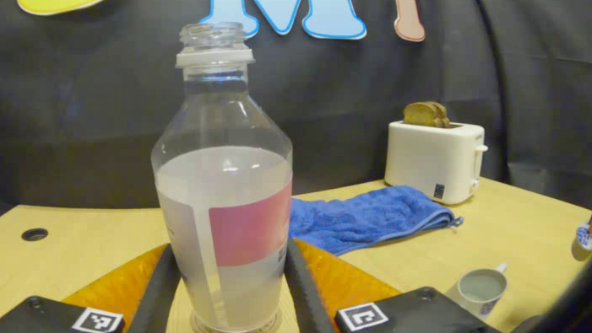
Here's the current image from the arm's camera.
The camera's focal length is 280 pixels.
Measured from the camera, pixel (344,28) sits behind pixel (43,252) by 25.0 cm.
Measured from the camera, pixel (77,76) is 35.7 cm away.
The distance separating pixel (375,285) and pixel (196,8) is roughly 54.6 cm.
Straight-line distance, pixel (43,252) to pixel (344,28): 78.6 cm.
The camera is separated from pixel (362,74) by 58.1 cm.
